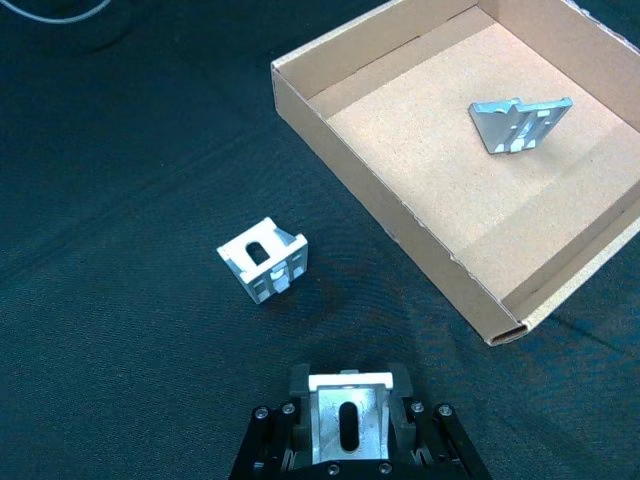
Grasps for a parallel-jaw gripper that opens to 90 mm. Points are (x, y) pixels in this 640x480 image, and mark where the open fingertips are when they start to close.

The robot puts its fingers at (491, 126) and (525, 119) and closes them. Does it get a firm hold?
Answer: No

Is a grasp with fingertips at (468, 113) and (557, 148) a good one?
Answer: Yes

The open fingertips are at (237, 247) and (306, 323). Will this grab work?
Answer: Yes

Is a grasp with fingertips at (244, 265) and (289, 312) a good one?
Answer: Yes

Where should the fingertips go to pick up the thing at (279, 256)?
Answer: [[221, 295], [333, 261]]

